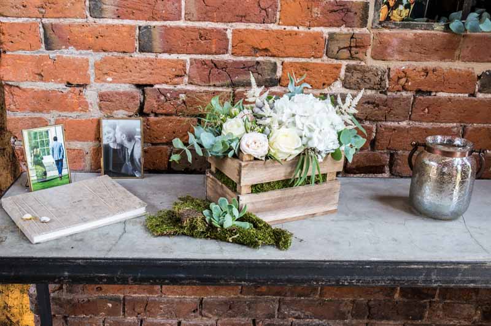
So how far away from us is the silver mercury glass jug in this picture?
1.48 metres.
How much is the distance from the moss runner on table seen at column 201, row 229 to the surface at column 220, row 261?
0.09 metres.
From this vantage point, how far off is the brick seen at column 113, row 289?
1.91 metres.
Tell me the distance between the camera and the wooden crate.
1.48 metres.
